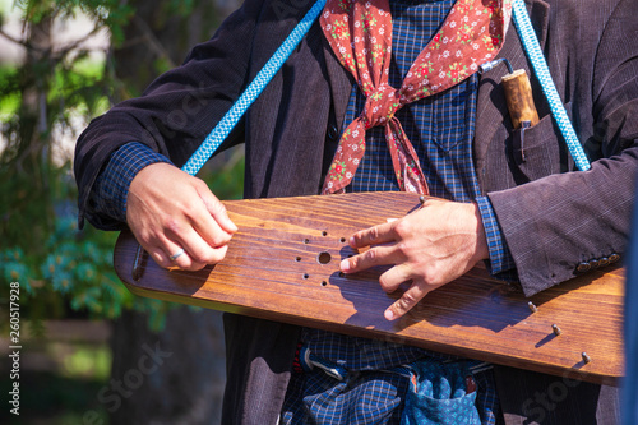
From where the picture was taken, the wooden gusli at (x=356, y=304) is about 1.16 meters away.
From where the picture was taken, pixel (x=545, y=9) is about 1.21 meters away.
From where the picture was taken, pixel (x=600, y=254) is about 1.10 meters away.
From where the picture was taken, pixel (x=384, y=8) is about 1.27 meters away.
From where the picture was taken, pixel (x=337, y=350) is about 1.19 meters away.
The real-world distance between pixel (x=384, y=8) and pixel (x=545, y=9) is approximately 0.20 meters.
